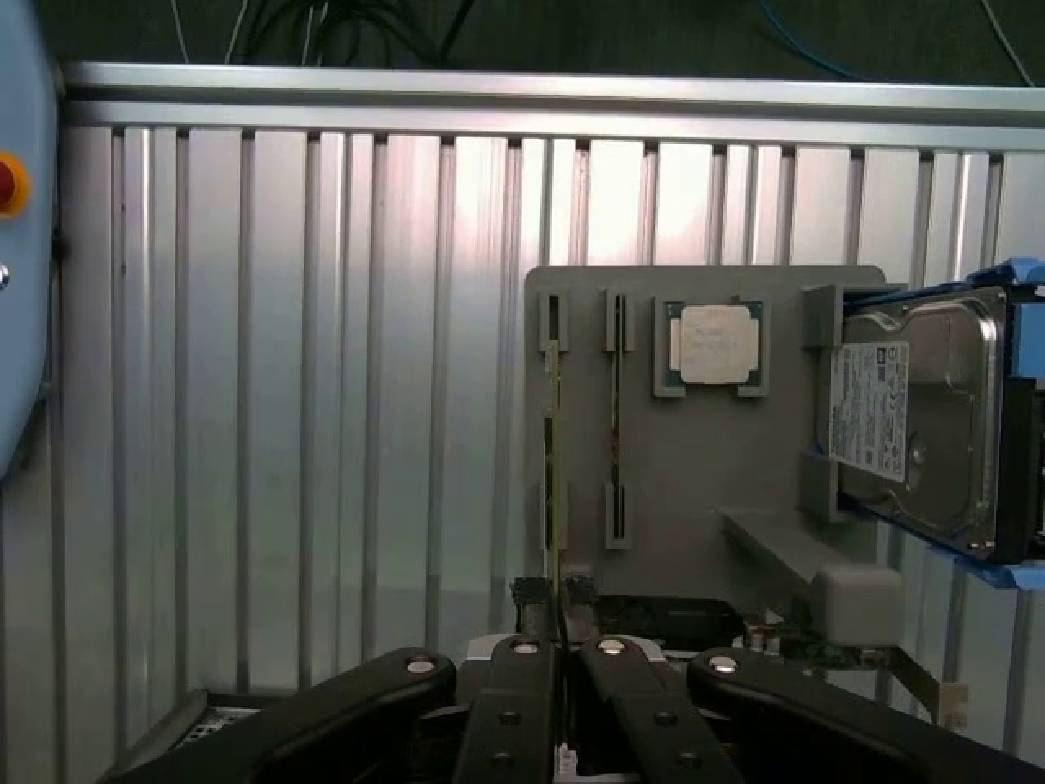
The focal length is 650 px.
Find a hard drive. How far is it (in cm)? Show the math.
Location: (934, 396)
Edge pixels: (935, 542), (938, 287)
Span in the image = √((938 - 935)² + (542 - 287)²) = 255 px
Actual span ≈ 10.3 cm
Distance from the camera = focal length · actual span / span in the image = 650 · 10.3 / 255 = 26.3 cm
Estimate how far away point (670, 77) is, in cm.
36.7
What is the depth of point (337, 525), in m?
0.390
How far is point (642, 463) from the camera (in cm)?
37.0
